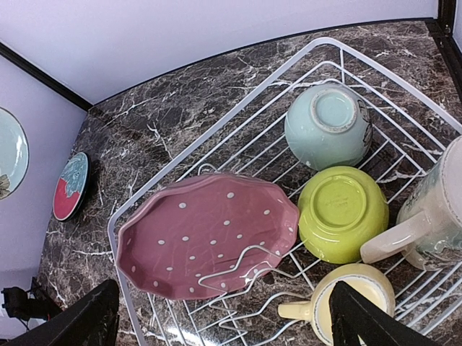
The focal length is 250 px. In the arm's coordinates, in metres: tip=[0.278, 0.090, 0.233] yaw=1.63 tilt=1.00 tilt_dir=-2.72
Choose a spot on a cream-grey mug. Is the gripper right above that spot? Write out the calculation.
Cream-grey mug: pixel (433, 209)
Spot straight below the gripper: (314, 286)
Offset right in the picture ≈ 0.112 m
Offset up in the picture ≈ 0.036 m
Picture right, in the arm's axes = (cos(yaw), sin(yaw)) = (cos(1.63), sin(1.63)) = (-0.059, 0.998)
Picture up, in the arm's axes = (-sin(yaw), cos(yaw)) = (-0.998, -0.059)
Move = offset right · picture right + offset up · picture up = 0.112 · (-0.059, 0.998) + 0.036 · (-0.998, -0.059) = (-0.043, 0.110) m
New position = tip + move = (0.278, 0.090) + (-0.043, 0.110) = (0.235, 0.200) m
Length of the move = √((-0.043)² + 0.110²) = 0.118 m
Lined up (within 0.02 m)? 0.118 ≥ 0.02, so no
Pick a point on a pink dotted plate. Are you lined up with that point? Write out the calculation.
Pink dotted plate: pixel (209, 234)
Spot straight below the gripper: (314, 286)
Offset right in the picture ≈ -0.082 m
Offset up in the picture ≈ 0.059 m
Picture right, in the arm's axes = (cos(yaw), sin(yaw)) = (cos(1.63), sin(1.63)) = (-0.059, 0.998)
Picture up, in the arm's axes = (-sin(yaw), cos(yaw)) = (-0.998, -0.059)
Move = offset right · picture right + offset up · picture up = -0.082 · (-0.059, 0.998) + 0.059 · (-0.998, -0.059) = (-0.054, -0.085) m
New position = tip + move = (0.278, 0.090) + (-0.054, -0.085) = (0.224, 0.005) m
Length of the move = √((-0.054)² + (-0.085)²) = 0.101 m
Lined up (within 0.02 m)? 0.101 ≥ 0.02, so no
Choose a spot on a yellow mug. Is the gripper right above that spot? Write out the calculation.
Yellow mug: pixel (373, 290)
Spot straight below the gripper: (314, 286)
Offset right in the picture ≈ 0.065 m
Offset up in the picture ≈ -0.007 m
Picture right, in the arm's axes = (cos(yaw), sin(yaw)) = (cos(1.63), sin(1.63)) = (-0.059, 0.998)
Picture up, in the arm's axes = (-sin(yaw), cos(yaw)) = (-0.998, -0.059)
Move = offset right · picture right + offset up · picture up = 0.065 · (-0.059, 0.998) + (-0.007) · (-0.998, -0.059) = (0.003, 0.065) m
New position = tip + move = (0.278, 0.090) + (0.003, 0.065) = (0.281, 0.155) m
Length of the move = √(0.003² + 0.065²) = 0.065 m
Lined up (within 0.02 m)? 0.065 ≥ 0.02, so no
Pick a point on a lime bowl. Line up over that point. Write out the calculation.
Lime bowl: pixel (343, 213)
Spot straight below the gripper: (314, 286)
Offset right in the picture ≈ 0.048 m
Offset up in the picture ≈ 0.067 m
Picture right, in the arm's axes = (cos(yaw), sin(yaw)) = (cos(1.63), sin(1.63)) = (-0.059, 0.998)
Picture up, in the arm's axes = (-sin(yaw), cos(yaw)) = (-0.998, -0.059)
Move = offset right · picture right + offset up · picture up = 0.048 · (-0.059, 0.998) + 0.067 · (-0.998, -0.059) = (-0.070, 0.044) m
New position = tip + move = (0.278, 0.090) + (-0.070, 0.044) = (0.208, 0.134) m
Length of the move = √((-0.070)² + 0.044²) = 0.083 m
Lined up before moving (within 0.02 m)? 0.083 ≥ 0.02, so no
